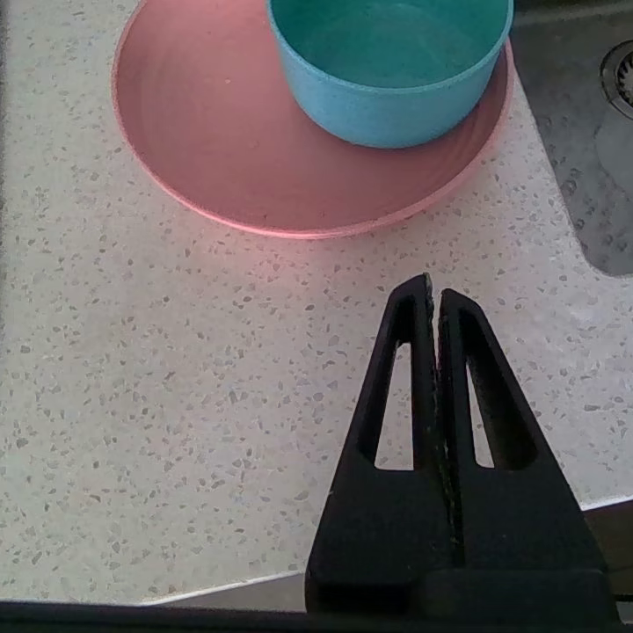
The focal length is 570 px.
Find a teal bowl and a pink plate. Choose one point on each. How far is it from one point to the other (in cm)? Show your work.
Teal bowl: pixel (390, 60), depth ≈ 30.8 cm
Pink plate: pixel (229, 146), depth ≈ 29.4 cm
Difference in the image plane ≈ 9.7 cm
Depth difference = 30.8 − 29.4 = 1.4 cm
Total distance = √(difference in the image plane² + depth difference²) = √(9.7² + 1.4²) = 9.8 cm
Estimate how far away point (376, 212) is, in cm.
27.8
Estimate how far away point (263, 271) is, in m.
0.283
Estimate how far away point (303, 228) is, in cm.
27.3
